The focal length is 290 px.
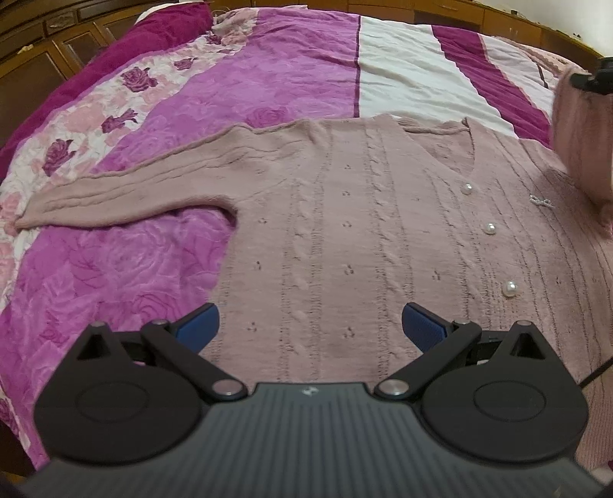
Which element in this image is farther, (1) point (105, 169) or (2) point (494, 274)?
(1) point (105, 169)

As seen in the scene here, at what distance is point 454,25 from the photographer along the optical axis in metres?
1.625

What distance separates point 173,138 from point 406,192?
13.86 inches

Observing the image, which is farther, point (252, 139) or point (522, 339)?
point (252, 139)

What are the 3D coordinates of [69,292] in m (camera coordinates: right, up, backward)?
(-0.247, -0.059, -0.209)

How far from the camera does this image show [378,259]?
22.2 cm

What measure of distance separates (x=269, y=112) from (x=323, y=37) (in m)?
0.544

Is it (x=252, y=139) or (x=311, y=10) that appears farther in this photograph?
(x=311, y=10)

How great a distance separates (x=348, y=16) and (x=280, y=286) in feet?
3.745

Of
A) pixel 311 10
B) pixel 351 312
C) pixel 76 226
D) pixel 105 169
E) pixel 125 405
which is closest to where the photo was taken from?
pixel 125 405

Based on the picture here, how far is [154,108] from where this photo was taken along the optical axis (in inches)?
19.29

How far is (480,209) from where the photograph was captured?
0.258 m

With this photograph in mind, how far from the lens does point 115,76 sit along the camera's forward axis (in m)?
0.557

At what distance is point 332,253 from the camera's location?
0.754ft

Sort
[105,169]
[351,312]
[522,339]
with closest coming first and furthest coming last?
[522,339]
[351,312]
[105,169]

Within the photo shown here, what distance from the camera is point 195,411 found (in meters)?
0.048

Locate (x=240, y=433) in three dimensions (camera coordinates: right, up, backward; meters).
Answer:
(-0.014, -0.039, -0.045)

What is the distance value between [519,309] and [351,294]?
0.142 m

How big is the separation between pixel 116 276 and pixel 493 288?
335 mm

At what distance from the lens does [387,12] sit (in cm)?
166.8

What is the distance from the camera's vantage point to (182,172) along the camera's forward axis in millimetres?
311

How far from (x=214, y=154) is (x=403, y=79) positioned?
0.433 m

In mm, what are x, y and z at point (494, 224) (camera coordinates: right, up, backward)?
(179, 10, -237)
